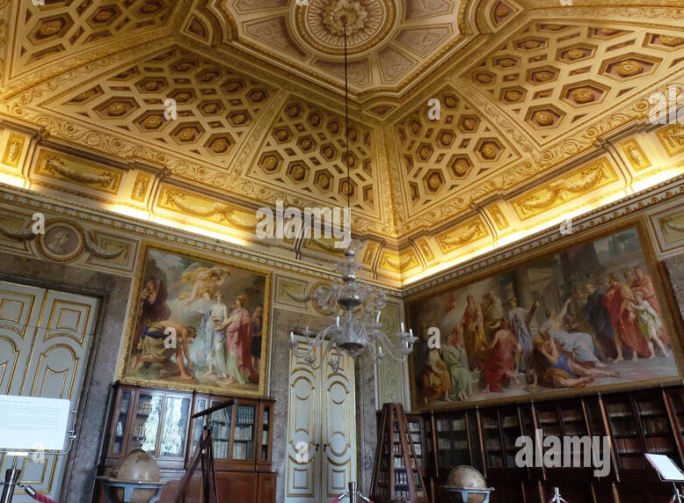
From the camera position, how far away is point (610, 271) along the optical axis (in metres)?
9.17

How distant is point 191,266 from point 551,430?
290 inches

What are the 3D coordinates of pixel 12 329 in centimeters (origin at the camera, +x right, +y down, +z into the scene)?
(-556, 132, 792)

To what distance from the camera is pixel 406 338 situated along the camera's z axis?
6.30 meters

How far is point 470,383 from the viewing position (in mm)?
10697

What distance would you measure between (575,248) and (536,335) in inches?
70.9

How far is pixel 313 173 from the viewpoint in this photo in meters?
11.5

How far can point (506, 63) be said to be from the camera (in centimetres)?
951

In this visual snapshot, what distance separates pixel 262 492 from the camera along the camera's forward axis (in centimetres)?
874

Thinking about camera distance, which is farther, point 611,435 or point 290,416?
point 290,416

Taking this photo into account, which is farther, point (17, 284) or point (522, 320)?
point (522, 320)

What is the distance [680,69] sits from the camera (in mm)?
8600

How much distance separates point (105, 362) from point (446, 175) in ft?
26.7

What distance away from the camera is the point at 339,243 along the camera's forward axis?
39.8ft

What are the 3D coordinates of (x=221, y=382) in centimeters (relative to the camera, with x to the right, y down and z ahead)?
(-238, 257, 946)

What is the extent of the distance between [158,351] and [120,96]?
479 centimetres

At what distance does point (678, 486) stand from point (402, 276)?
7252 mm

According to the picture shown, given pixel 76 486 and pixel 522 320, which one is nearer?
pixel 76 486

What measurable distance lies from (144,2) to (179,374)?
6.41 meters

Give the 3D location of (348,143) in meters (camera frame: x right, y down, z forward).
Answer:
(0.10, -2.36, 11.12)

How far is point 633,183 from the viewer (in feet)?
31.3
